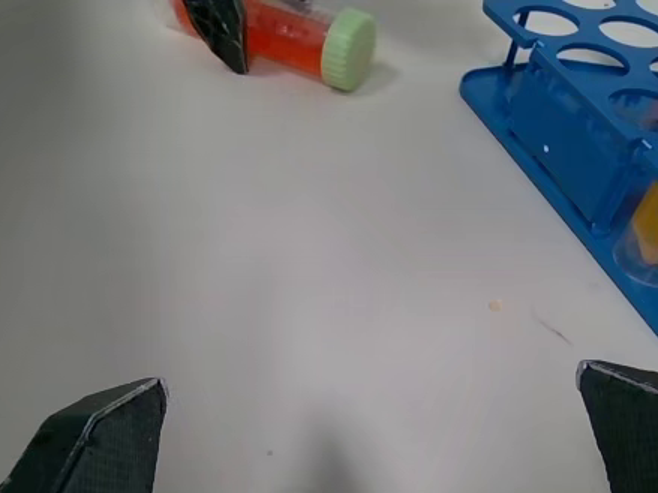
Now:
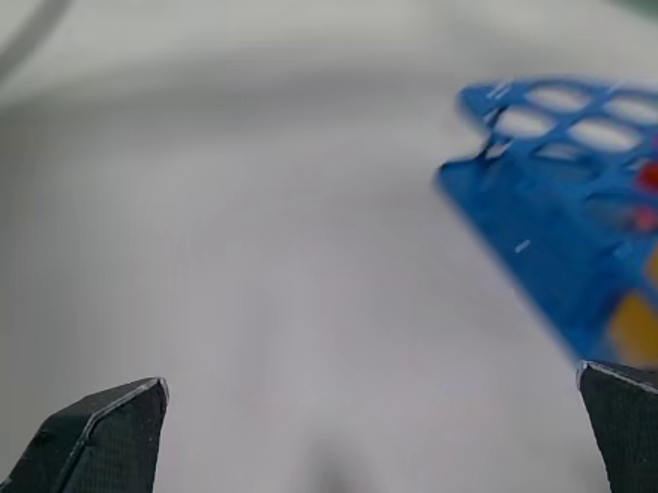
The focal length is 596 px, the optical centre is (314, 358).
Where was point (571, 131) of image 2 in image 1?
[599, 28]
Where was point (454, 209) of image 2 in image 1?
[479, 118]
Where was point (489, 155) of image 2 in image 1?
[516, 60]
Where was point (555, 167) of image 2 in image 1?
[581, 68]
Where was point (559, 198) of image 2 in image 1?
[585, 98]
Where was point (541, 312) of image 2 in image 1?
[566, 213]
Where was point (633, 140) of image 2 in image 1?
out of view
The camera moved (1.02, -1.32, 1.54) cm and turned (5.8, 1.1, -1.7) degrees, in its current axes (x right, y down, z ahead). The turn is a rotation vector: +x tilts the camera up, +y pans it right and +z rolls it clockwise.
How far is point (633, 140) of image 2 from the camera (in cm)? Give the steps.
Same point in image 1: out of view, so can't triangulate
Depth by eye ≈ 25.7 cm
